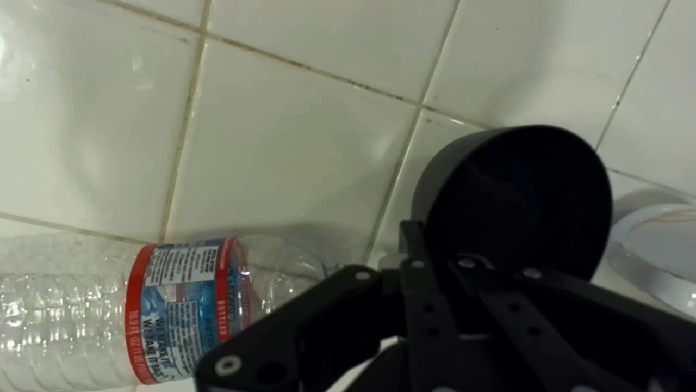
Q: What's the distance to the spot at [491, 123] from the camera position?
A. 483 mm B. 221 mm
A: B.
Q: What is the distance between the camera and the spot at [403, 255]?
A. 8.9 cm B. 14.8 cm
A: B.
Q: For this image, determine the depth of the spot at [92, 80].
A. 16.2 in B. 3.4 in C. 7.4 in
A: C.
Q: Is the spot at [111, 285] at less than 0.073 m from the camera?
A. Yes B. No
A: B.
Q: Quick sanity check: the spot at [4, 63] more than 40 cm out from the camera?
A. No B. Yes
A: A.
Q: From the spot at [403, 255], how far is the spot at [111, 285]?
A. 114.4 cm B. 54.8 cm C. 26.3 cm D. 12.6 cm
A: D.
